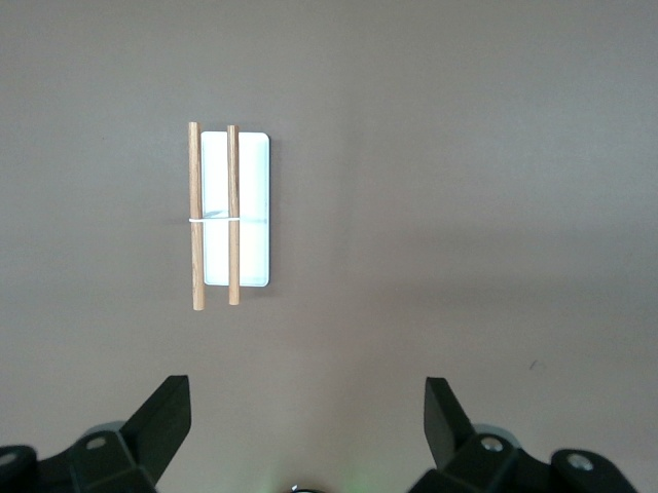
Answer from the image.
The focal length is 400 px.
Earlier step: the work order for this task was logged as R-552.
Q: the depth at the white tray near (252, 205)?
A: 0.621m.
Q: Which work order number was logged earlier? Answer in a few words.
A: R-552
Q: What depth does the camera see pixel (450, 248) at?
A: 0.635m.
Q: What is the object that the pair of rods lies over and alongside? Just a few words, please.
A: A white rectangular tray or plate
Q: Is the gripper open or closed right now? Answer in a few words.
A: Open, with fingers apart
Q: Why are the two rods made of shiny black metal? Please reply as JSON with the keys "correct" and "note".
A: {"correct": false, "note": "The two rods are light brown and look like wood, not shiny black metal."}
